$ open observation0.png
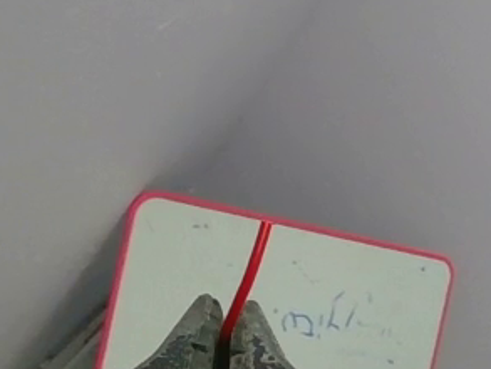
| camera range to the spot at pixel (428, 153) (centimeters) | 86 |
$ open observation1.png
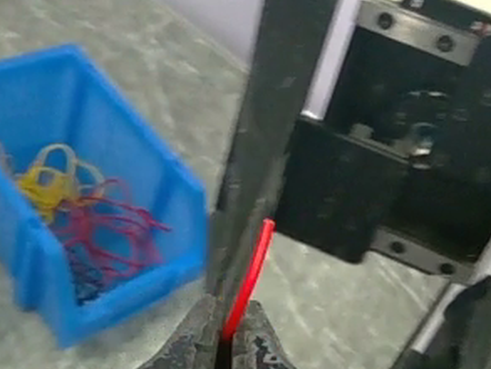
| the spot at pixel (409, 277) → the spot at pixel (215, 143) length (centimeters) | 27 |
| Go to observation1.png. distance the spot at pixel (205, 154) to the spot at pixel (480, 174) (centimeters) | 59 |
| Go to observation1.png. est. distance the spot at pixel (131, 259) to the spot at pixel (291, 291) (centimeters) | 16 |
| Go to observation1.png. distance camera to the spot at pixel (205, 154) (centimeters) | 82 |
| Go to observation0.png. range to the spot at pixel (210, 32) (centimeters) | 53 |
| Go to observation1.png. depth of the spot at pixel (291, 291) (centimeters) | 72 |
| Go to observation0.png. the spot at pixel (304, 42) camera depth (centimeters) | 87 |
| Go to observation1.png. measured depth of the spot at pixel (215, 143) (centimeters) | 84 |
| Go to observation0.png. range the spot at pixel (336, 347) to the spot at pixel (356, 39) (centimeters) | 36 |
